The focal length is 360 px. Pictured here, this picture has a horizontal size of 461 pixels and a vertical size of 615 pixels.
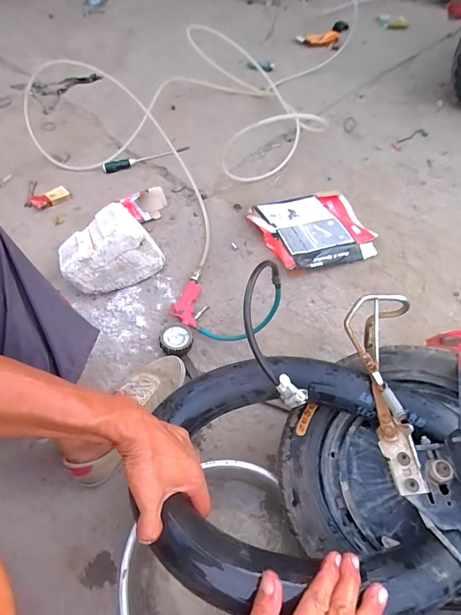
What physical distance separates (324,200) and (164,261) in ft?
1.640

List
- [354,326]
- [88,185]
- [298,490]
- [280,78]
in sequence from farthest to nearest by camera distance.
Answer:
[280,78]
[88,185]
[354,326]
[298,490]

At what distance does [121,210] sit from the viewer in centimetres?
87.5

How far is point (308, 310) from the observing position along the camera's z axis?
0.839 metres

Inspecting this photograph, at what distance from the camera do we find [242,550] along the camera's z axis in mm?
371

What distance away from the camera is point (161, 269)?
2.979 ft

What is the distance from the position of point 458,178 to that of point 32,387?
4.054 ft

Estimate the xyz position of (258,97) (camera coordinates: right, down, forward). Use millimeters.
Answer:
(103, -785, 1332)

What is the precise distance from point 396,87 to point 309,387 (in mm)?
1352

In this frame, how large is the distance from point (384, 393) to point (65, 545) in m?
0.562

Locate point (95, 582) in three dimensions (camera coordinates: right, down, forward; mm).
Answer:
(-209, 426, 552)

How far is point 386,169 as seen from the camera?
1.123m

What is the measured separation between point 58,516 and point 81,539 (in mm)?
56

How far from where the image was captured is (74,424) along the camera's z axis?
349mm

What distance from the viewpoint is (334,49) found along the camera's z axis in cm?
151.7

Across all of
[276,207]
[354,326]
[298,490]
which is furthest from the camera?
[276,207]

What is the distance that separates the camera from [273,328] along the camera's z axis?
2.654 feet

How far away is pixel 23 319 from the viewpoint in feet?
1.472

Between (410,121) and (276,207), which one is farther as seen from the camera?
(410,121)

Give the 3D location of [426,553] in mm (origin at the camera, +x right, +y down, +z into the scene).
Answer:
(206, 259, 376)

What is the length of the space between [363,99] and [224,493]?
1.368 meters

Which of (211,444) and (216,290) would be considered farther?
(216,290)
